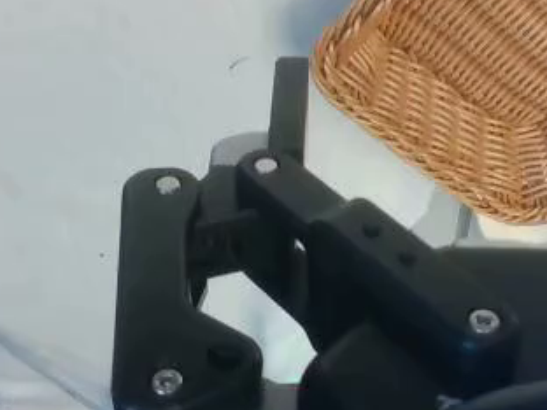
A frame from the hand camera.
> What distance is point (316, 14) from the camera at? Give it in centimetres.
63.6 centimeters.
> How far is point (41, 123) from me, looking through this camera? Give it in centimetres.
71.9 centimeters.
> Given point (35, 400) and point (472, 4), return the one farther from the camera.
Point (35, 400).
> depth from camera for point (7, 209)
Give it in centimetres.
78.1 centimeters.
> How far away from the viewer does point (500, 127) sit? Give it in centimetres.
66.1 centimeters.
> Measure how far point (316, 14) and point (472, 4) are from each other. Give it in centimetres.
9.2 centimeters.
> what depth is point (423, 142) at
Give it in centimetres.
62.1 centimeters.
